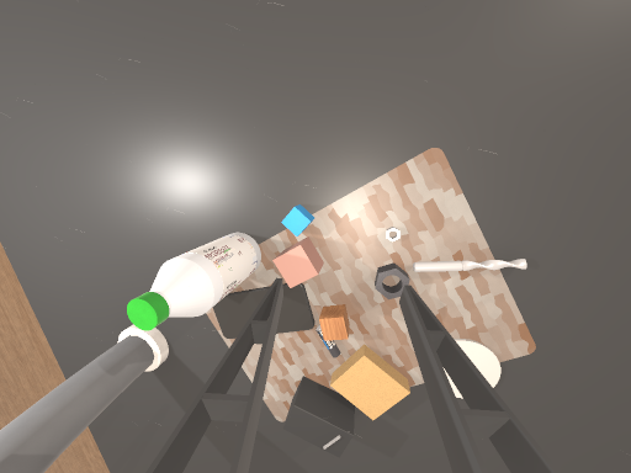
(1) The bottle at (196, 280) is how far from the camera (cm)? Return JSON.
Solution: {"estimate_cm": 23.1}
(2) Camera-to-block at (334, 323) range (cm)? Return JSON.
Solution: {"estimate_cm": 31.6}
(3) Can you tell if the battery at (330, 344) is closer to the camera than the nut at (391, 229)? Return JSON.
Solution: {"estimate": false}
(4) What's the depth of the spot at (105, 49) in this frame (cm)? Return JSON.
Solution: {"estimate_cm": 32.4}
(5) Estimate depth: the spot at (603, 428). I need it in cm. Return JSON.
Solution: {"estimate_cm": 31.3}
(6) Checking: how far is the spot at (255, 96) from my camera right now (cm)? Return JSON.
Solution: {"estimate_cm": 30.0}
